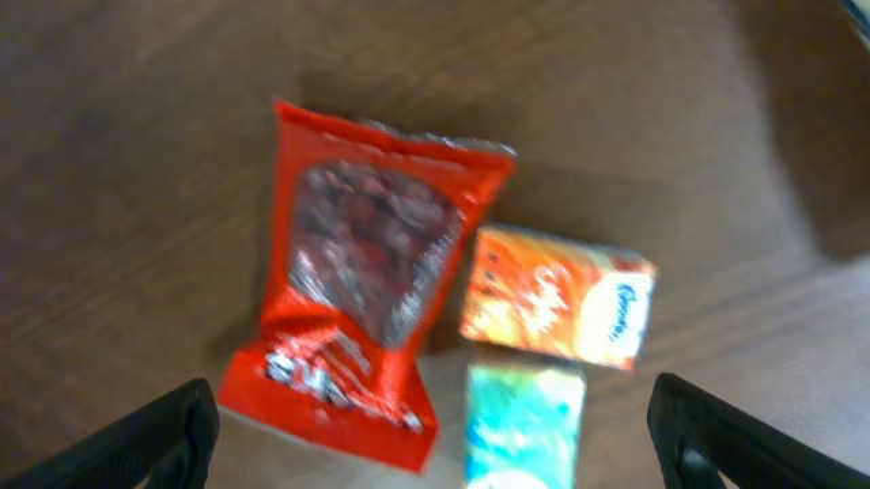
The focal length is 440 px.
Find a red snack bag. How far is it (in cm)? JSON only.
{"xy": [385, 196], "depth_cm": 19.0}
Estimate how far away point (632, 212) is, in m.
0.205
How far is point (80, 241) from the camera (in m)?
0.259
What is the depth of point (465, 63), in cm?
20.5
